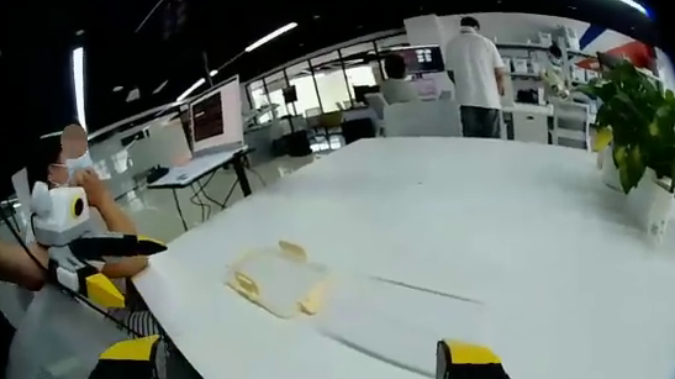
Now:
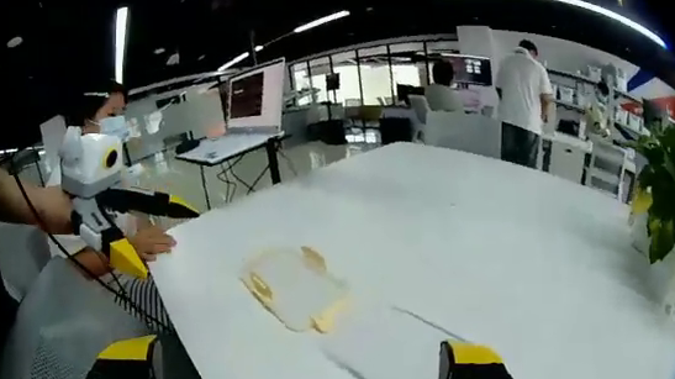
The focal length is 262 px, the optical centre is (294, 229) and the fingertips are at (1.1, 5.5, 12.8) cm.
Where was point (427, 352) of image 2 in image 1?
[417, 313]
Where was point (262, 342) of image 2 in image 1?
[254, 333]
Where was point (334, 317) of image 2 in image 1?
[319, 297]
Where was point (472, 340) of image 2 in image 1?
[461, 296]
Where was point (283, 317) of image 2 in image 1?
[271, 308]
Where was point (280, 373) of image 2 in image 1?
[276, 357]
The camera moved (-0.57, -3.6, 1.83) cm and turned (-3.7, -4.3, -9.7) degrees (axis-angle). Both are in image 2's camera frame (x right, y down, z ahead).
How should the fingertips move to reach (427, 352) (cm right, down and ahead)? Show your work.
In image 1: (417, 313)
Lens distortion: too large to triangulate
Depth by eye: about 24.0 cm
Right of the camera: about 14.7 cm
Down from the camera: about 13.7 cm
From the fingertips = (right, down, depth) - fingertips = (14.7, 13.7, 24.0) - (1.1, 5.5, 12.8) = (13.6, 8.2, 11.2) cm
Between the fingers? no
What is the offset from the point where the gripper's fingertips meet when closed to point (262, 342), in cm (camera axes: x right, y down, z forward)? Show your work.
In image 1: (254, 333)
Lens distortion: too large to triangulate
Depth by eye: about 29.4 cm
Right of the camera: about -3.9 cm
Down from the camera: about 13.7 cm
From the fingertips = (right, down, depth) - fingertips = (-3.9, 13.7, 29.4) - (1.1, 5.5, 12.8) = (-5.0, 8.2, 16.6) cm
Between the fingers? no
